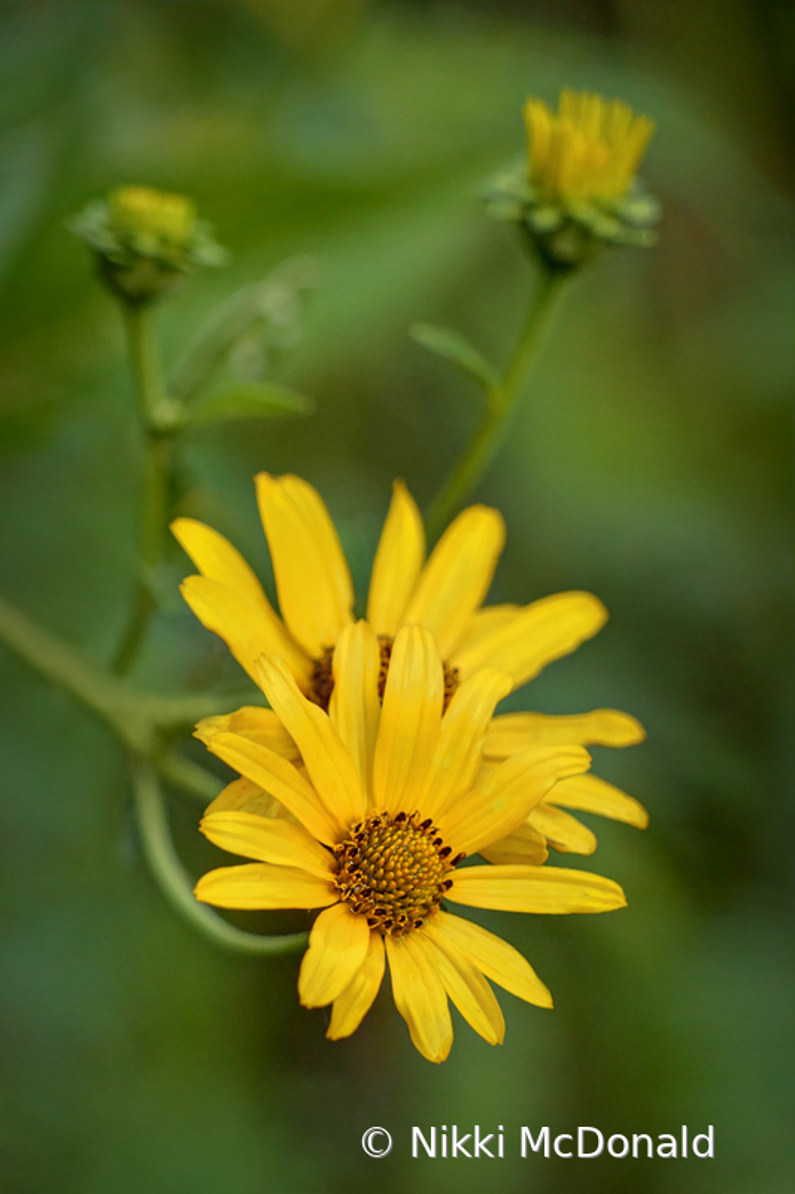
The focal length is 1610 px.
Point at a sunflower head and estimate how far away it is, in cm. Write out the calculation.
Position in the image: (393, 835)
Edge pixels: (276, 658), (503, 1032)
Span in the image = √((503 - 276)² + (1032 - 658)²) = 437 px
Real span ≈ 5.2 cm
Distance from the camera = focal length · real span / span in the image = 1610 · 5.2 / 437 = 19.2 cm
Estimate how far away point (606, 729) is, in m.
0.211
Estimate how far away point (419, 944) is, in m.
0.190
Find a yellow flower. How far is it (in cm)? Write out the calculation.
Position in the image: (397, 608)
Edge pixels: (178, 518), (634, 742)
Span in the image = √((634 - 178)² + (742 - 518)²) = 508 px
Real span ≈ 6.8 cm
Distance from the camera = focal length · real span / span in the image = 1610 · 6.8 / 508 = 21.6 cm
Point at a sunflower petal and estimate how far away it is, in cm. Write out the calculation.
Position in the image: (407, 721)
Edge pixels: (396, 812), (421, 627)
Span in the image = √((421 - 396)² + (812 - 627)²) = 187 px
Real span ≈ 2.3 cm
Distance from the camera = focal length · real span / span in the image = 1610 · 2.3 / 187 = 19.8 cm
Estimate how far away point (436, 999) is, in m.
0.181
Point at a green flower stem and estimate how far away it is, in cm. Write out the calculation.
Position in the image: (152, 473)
Edge pixels: (123, 673), (146, 306)
Span in the image = √((146 - 123)² + (673 - 306)²) = 368 px
Real span ≈ 5.3 cm
Distance from the camera = focal length · real span / span in the image = 1610 · 5.3 / 368 = 23.2 cm
